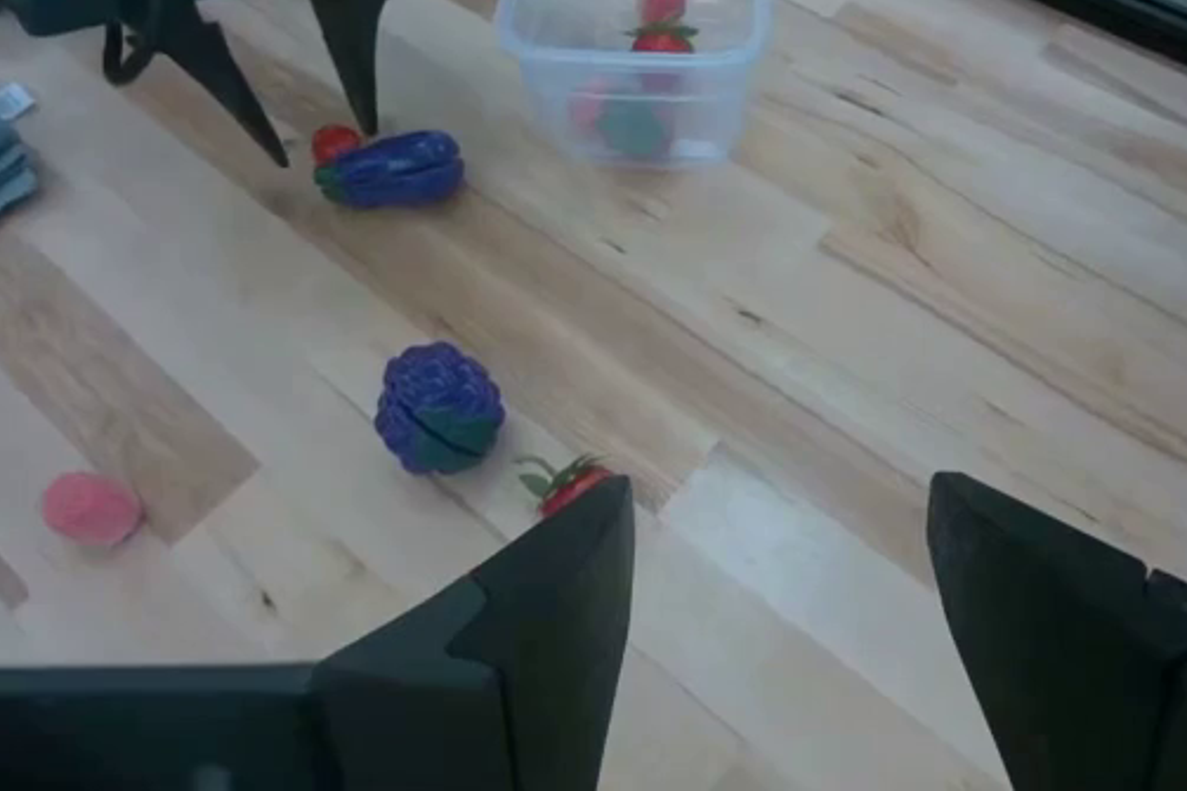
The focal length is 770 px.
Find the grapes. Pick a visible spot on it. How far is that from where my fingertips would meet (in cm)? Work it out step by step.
Where the fingertips would meet: at (785, 501), depth ≈ 10.9 cm
Grapes: at (440, 404), depth ≈ 29.4 cm
Ahead = object depth − fingertip depth = 29.4 − 10.9 = 18.5 cm
Right of the fingertips ≈ -11.5 cm
Down from the fingertips ≈ -0.5 cm
Distance = √(ahead² + right² + down²) = √(18.5² + (-11.5)² + (-0.5)²) = 21.8 cm
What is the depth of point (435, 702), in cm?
4.8
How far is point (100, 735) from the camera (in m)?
0.035
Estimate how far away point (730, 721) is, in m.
0.285
